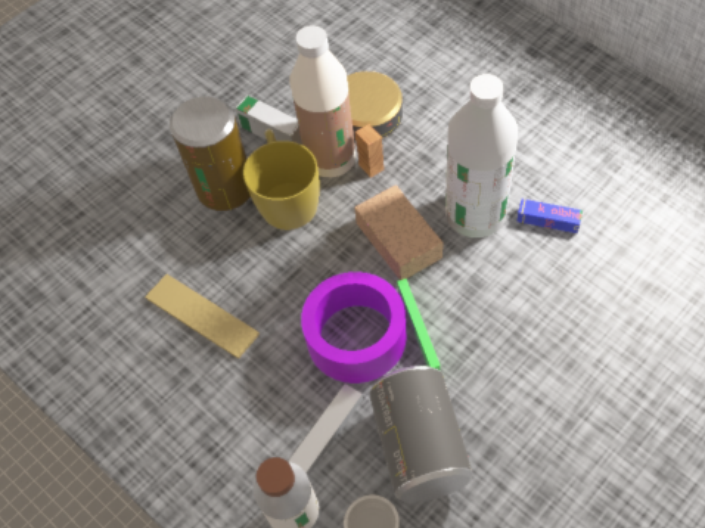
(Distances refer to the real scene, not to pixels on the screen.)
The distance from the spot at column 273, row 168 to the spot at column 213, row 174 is 0.08 metres.
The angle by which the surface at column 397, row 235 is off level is 0°.
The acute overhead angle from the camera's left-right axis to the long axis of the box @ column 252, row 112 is 34°.
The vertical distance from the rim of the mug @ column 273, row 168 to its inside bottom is 0.06 metres.
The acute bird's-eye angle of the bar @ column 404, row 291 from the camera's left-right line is 73°.
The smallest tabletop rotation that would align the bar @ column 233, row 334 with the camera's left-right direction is 36°.
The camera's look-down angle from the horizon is 58°.
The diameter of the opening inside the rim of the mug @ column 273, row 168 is 0.07 metres.
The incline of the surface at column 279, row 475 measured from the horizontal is 0°.
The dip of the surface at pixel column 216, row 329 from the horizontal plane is 1°.
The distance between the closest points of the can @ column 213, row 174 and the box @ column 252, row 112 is 0.05 metres.
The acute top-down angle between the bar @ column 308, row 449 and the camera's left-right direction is 55°.
